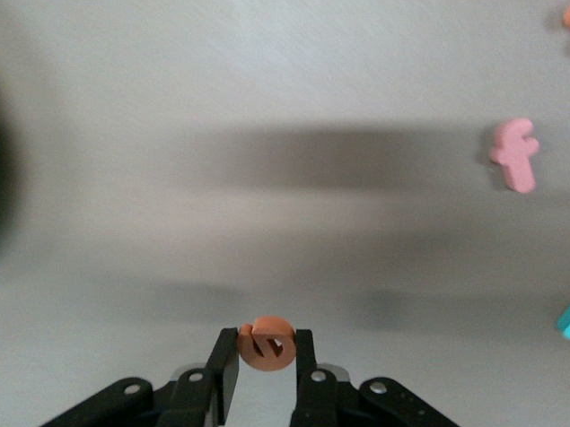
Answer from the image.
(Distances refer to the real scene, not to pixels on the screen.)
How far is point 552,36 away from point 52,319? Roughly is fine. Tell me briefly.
Around 307 millimeters, point to point.

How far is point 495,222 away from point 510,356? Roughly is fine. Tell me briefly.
Around 86 millimeters, point to point.

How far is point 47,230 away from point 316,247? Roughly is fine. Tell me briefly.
Around 154 millimeters, point to point.

